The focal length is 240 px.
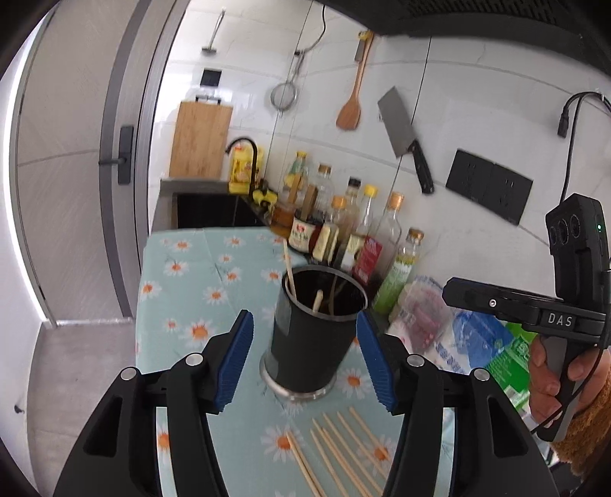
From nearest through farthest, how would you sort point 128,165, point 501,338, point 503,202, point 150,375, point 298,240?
point 150,375
point 501,338
point 503,202
point 298,240
point 128,165

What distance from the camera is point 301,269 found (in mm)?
300

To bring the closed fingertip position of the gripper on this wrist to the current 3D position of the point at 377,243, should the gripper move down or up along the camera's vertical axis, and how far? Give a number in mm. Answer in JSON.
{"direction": "up", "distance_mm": 62}

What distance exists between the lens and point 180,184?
37.45 inches

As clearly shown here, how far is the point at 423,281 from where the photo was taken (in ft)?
1.290

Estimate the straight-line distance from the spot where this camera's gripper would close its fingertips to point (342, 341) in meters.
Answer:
0.138

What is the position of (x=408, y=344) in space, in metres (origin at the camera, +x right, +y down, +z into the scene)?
(0.189, 0.167, 0.394)

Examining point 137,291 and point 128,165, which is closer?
point 128,165

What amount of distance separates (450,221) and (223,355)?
477mm

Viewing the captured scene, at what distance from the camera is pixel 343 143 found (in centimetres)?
66.3

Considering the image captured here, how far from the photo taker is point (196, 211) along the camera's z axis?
1.004 meters

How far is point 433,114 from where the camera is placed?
1.314 feet

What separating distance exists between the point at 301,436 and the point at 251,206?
0.868 m

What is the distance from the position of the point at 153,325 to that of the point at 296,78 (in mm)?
1096

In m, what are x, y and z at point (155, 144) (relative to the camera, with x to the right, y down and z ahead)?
(-0.689, -0.505, 0.824)

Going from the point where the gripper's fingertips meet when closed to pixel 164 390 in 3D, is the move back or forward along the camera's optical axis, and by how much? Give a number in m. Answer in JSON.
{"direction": "back", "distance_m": 0.067}

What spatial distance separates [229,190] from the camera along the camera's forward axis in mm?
1073

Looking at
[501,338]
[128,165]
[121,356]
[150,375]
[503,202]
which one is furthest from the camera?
[121,356]

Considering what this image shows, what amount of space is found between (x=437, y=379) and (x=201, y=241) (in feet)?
2.131

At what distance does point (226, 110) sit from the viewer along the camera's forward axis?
892 millimetres

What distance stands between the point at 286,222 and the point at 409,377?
68.6 centimetres

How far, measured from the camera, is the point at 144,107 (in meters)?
0.701

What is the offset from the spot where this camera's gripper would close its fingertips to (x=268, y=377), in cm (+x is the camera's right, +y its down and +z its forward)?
(-5.6, 14.1, 17.7)

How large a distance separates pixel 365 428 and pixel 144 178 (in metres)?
1.214

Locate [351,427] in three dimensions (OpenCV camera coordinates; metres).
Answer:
(0.061, 0.239, 0.262)

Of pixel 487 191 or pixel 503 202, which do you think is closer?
pixel 503 202

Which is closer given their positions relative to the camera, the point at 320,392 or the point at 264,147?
the point at 320,392
